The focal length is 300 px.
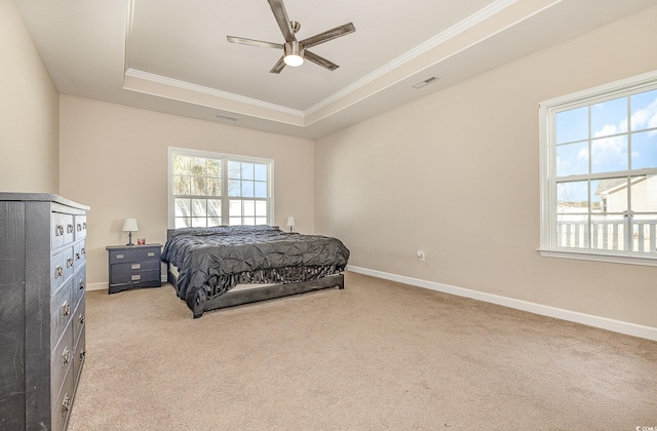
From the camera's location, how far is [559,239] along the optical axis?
3.06 m

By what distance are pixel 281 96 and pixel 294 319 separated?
3499mm

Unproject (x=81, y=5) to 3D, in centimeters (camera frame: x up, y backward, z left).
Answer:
(165, -239, 194)

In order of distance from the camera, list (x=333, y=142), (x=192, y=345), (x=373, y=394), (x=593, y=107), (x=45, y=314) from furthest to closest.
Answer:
(x=333, y=142)
(x=593, y=107)
(x=192, y=345)
(x=373, y=394)
(x=45, y=314)

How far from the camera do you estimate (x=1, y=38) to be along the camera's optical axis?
2.12 m

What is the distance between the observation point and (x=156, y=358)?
218 cm

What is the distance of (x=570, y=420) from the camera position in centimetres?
151

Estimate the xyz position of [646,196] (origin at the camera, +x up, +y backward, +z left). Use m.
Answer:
(0.16, -2.56, -2.68)

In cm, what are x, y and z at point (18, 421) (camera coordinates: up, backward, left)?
(-70, -104, 106)

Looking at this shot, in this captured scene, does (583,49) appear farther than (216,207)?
No

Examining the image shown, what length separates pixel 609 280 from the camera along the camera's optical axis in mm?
2684

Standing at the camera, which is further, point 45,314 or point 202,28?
point 202,28

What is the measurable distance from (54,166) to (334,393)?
14.3 ft

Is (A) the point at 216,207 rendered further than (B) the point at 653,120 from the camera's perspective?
Yes

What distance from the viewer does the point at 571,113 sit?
9.83 feet

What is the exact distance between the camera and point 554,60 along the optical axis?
2994mm

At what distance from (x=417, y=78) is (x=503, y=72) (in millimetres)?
926

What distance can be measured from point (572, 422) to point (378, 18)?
3396 mm

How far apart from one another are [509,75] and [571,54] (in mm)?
551

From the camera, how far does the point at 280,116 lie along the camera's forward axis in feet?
17.5

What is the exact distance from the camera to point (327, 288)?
4.12 metres

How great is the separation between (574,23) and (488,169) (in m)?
1.48

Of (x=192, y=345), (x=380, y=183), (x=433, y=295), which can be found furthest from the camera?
(x=380, y=183)
